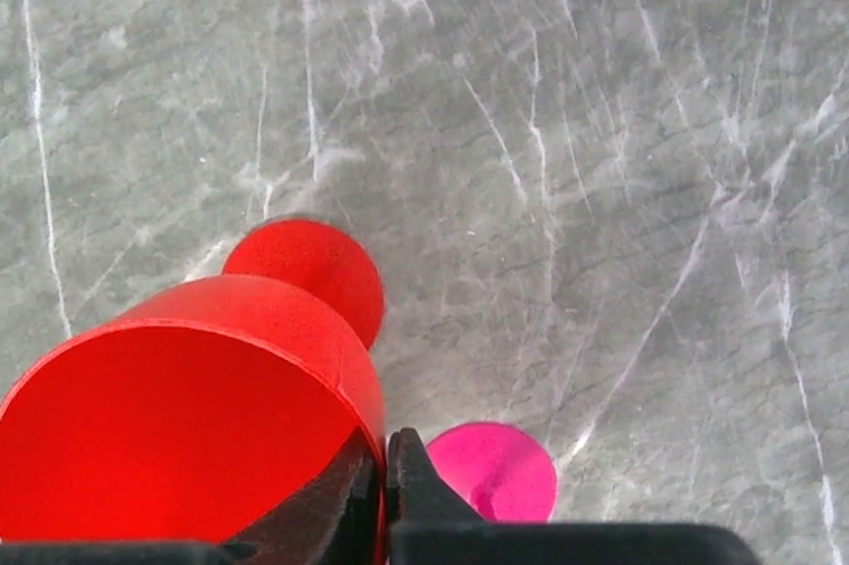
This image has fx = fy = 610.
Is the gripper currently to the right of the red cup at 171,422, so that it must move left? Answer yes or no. yes
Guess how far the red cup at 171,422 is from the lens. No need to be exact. 17 cm
